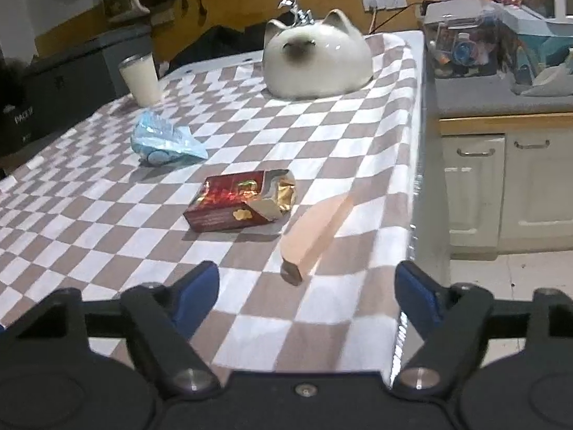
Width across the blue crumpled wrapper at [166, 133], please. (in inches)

2.1 in

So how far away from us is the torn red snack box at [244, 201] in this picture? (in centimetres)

Estimated at 29.9 cm.

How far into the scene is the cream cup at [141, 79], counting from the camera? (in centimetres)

It's about 72.8 cm away.

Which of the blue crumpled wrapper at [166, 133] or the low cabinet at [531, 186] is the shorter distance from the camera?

Pretty sure it's the blue crumpled wrapper.

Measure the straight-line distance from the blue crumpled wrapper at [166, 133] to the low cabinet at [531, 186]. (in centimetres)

They're about 99.7 cm apart.

